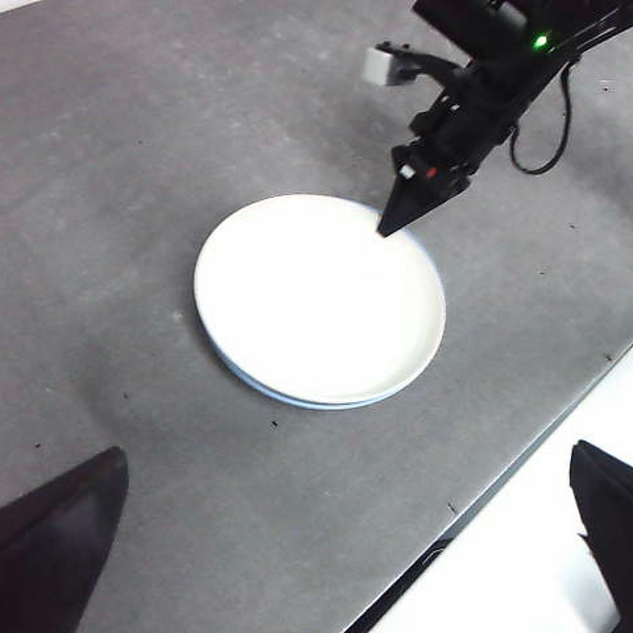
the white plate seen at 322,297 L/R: left
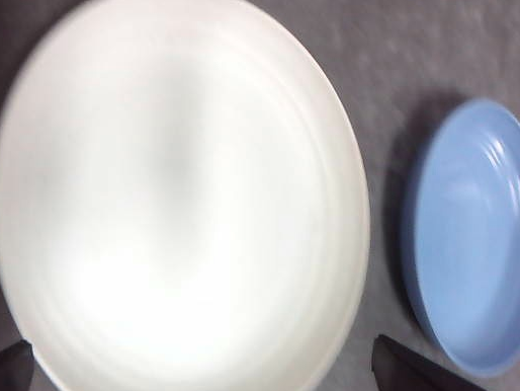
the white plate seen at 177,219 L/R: left
